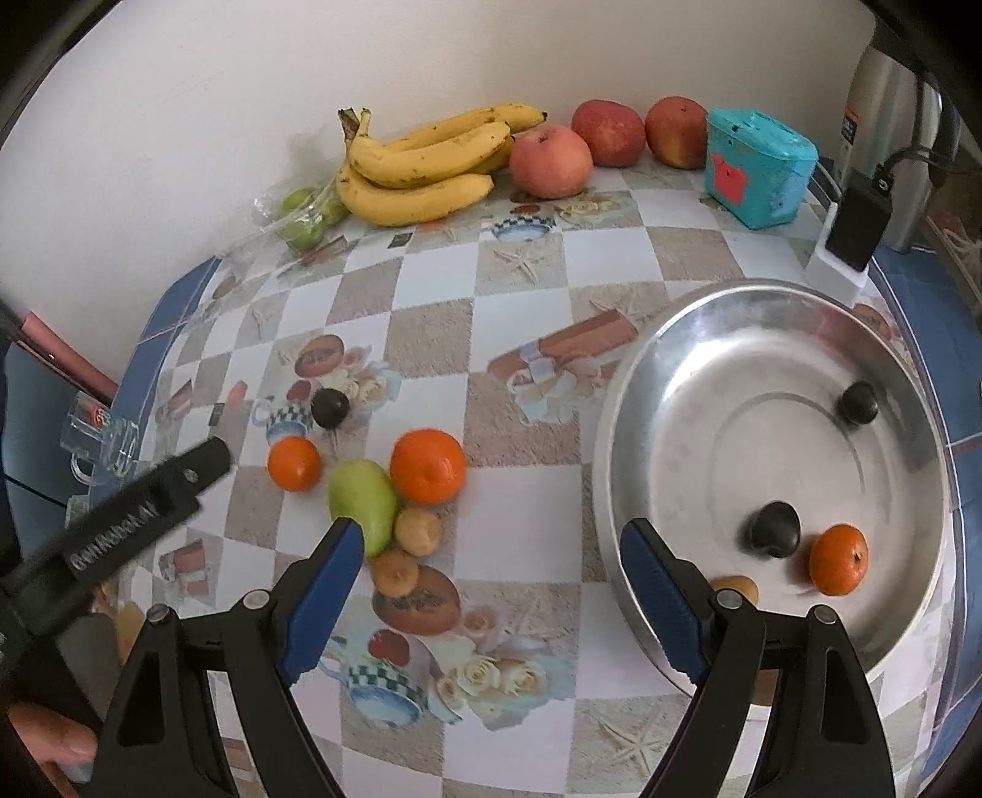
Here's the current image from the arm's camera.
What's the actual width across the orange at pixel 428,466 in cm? 3.9 cm or so.
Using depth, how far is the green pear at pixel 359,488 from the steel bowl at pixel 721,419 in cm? Roughly 19.6 cm in a straight line.
